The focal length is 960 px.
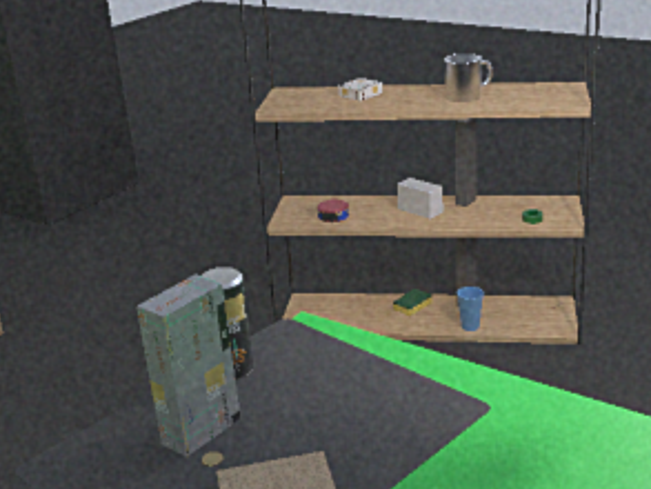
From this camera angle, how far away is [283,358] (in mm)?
1223

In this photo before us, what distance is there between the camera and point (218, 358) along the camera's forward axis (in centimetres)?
105.9

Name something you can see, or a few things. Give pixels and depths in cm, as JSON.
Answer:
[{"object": "box", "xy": [189, 363], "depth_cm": 102.4}]

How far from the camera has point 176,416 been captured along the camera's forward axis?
1.035 metres

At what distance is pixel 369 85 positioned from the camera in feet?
8.117
